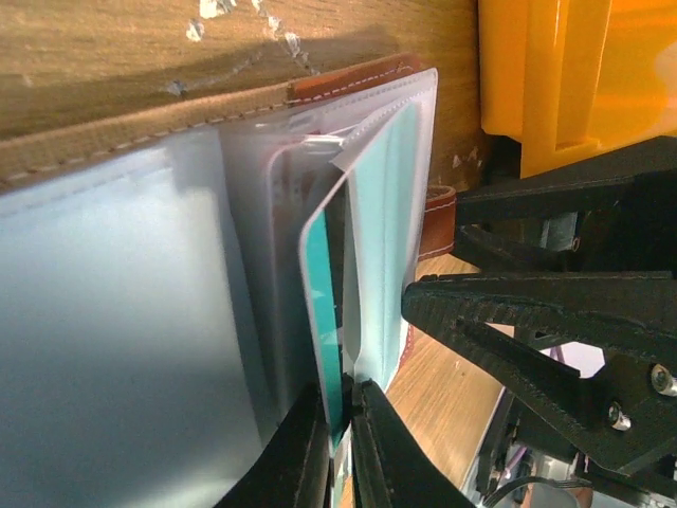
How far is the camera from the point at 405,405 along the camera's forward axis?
0.576 feet

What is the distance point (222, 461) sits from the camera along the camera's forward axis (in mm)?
71

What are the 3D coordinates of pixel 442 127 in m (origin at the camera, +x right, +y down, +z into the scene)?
(0.039, -0.048, 0.153)

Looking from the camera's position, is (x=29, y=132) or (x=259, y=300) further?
(x=259, y=300)

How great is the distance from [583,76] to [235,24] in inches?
5.03

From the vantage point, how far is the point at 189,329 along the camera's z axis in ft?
0.194

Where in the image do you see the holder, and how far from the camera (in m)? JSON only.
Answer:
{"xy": [360, 80], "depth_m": 0.096}

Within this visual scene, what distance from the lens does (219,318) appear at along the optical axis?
64 mm

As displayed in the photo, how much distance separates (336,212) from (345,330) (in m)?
0.026

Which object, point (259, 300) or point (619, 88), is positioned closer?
point (259, 300)

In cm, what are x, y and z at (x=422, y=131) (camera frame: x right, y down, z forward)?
(2.0, -3.0, 9.8)

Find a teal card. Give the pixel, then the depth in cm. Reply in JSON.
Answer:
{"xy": [321, 307], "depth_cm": 7.2}

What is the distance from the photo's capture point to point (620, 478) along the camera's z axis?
35.3cm

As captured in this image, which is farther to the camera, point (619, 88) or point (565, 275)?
point (619, 88)

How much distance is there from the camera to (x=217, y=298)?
0.062 m

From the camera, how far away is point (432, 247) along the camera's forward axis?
0.128m

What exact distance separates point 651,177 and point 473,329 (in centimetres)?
6.7

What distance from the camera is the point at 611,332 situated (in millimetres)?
90

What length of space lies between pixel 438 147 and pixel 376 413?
108mm
